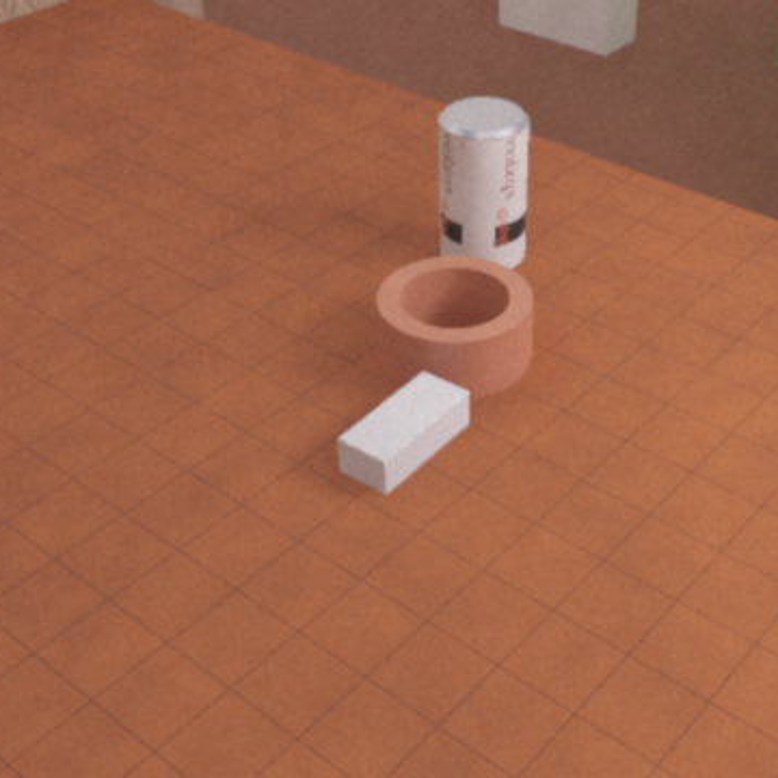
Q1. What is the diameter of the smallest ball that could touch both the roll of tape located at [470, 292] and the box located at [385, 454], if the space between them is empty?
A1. 7 millimeters

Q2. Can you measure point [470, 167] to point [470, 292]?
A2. 92 millimeters

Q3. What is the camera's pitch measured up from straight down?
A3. 53°

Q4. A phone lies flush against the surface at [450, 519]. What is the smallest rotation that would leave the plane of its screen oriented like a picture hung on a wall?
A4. 90°

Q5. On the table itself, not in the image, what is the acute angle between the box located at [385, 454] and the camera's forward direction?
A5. 41°

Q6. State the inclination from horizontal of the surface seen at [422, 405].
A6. 0°

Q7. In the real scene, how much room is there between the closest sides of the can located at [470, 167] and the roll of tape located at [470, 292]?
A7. 46 millimeters

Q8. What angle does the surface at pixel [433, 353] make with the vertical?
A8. 0°

